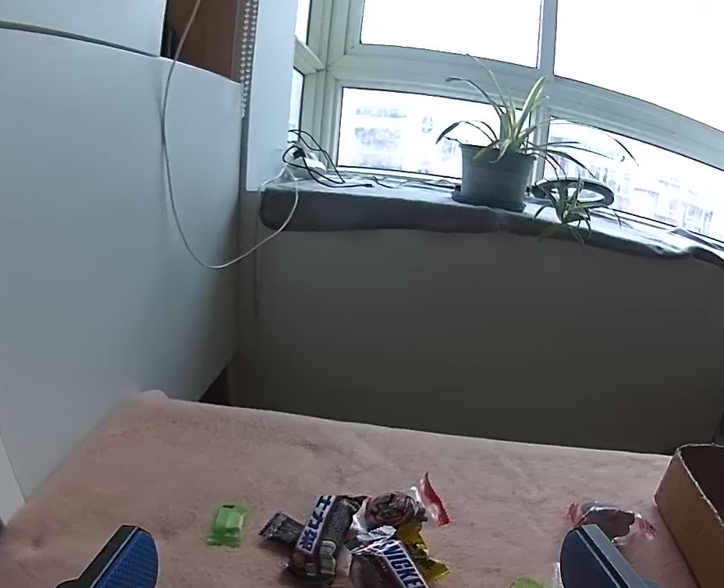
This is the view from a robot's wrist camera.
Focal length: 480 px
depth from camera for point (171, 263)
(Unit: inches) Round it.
Depth: 24 in.
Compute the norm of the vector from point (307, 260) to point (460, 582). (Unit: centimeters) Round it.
About 66 cm, straight-line.
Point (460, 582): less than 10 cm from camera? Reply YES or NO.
NO
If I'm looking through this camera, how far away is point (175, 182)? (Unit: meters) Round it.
The depth is 0.60 m.
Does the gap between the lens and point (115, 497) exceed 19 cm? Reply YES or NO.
YES
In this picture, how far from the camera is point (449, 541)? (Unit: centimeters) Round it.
Maybe 32 cm.
